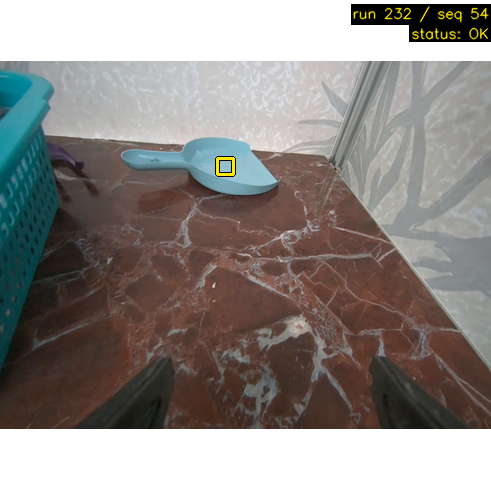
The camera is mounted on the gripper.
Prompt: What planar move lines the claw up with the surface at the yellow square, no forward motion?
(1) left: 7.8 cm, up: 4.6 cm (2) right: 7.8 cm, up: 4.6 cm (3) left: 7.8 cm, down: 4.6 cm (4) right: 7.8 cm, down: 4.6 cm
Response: (1) left: 7.8 cm, up: 4.6 cm

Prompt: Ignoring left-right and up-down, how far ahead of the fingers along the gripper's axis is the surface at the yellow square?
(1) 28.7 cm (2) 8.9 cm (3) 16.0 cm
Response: (1) 28.7 cm

